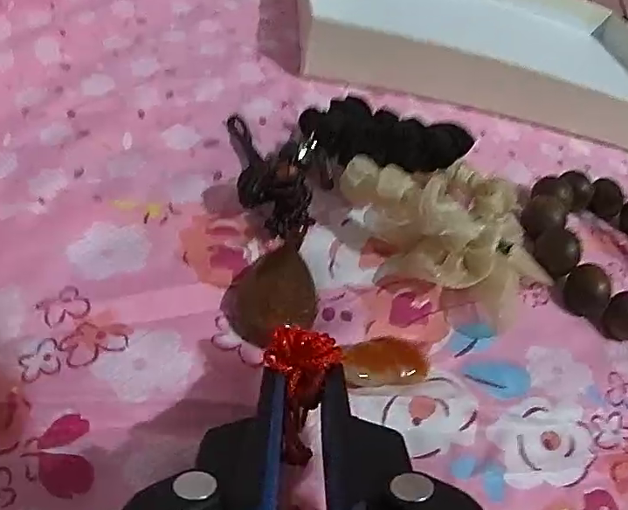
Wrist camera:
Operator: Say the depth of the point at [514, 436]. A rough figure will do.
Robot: From the viewpoint of this photo, the point at [514, 436] is 0.14 m away.
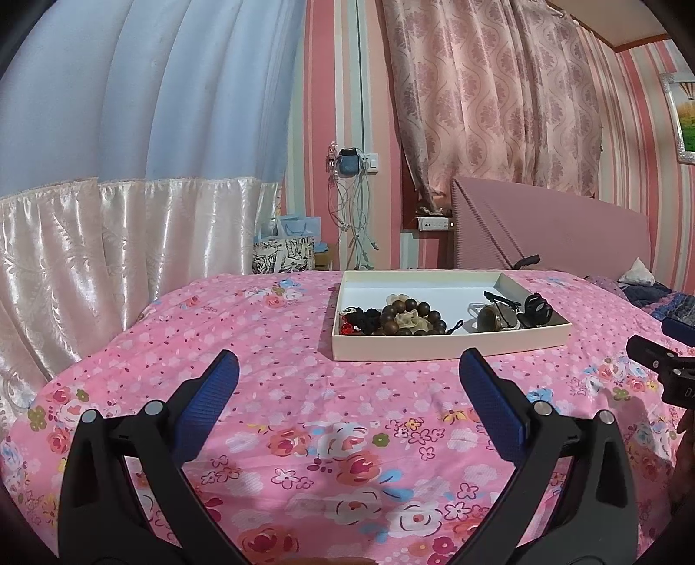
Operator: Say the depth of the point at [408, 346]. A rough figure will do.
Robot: From the viewpoint of this photo, the point at [408, 346] is 0.28 m away.
